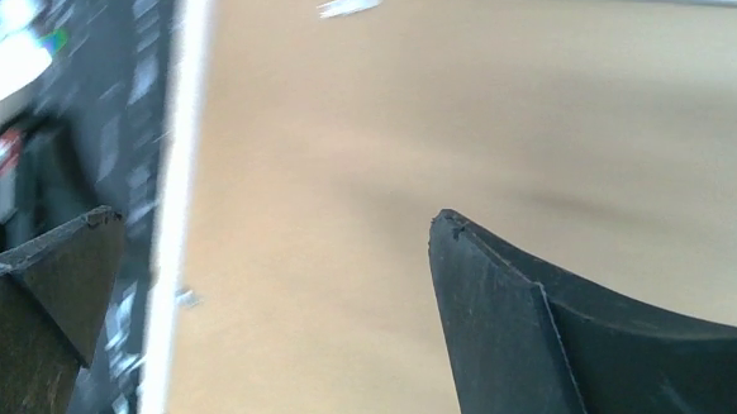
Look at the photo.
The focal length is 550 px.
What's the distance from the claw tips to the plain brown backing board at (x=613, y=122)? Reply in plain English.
roughly 15.4 cm

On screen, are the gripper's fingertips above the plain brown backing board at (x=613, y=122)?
no

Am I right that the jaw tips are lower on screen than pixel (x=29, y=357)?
no

